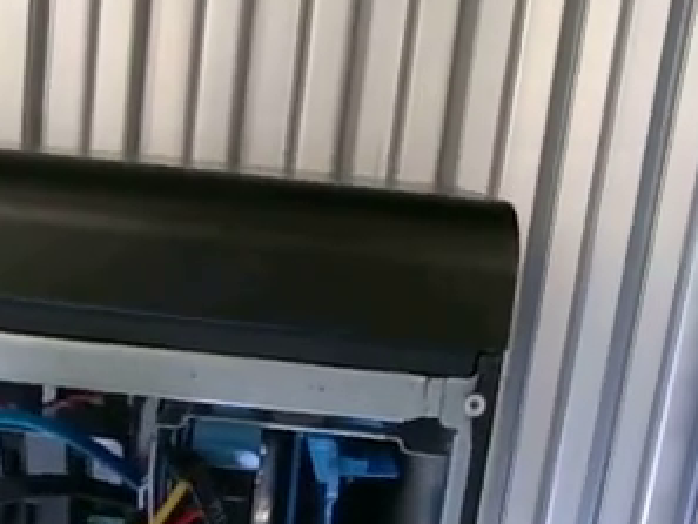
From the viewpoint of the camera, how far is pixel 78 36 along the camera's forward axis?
1.158 ft

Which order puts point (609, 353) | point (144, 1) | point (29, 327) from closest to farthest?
point (29, 327) < point (144, 1) < point (609, 353)

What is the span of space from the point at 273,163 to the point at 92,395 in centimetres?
13.4

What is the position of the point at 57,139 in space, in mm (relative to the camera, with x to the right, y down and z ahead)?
(-115, -48, 357)

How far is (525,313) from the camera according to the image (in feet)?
1.256

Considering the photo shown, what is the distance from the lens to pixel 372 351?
0.202 m

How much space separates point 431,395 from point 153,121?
201 mm

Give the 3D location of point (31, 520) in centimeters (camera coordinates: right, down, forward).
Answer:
(-9.9, 8.1, 27.7)

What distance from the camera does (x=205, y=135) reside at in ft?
1.187

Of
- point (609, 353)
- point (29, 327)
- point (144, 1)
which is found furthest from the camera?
point (609, 353)

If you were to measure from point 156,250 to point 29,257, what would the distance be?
2.7 centimetres

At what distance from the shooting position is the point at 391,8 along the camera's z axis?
1.186ft

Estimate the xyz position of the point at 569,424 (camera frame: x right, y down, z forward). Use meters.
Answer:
(0.091, 0.067, 0.390)

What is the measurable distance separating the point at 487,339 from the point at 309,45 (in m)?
0.193

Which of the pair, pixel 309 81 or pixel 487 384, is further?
pixel 309 81

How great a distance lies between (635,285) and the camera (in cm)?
38.5

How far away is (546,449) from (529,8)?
17.8 cm

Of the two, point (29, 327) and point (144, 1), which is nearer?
point (29, 327)

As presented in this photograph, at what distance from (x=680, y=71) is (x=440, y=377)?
22.4cm

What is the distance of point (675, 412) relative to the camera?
1.292 ft

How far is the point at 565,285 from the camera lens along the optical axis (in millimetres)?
383

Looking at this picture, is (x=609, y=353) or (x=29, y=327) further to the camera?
(x=609, y=353)

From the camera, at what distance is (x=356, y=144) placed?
36.7 cm
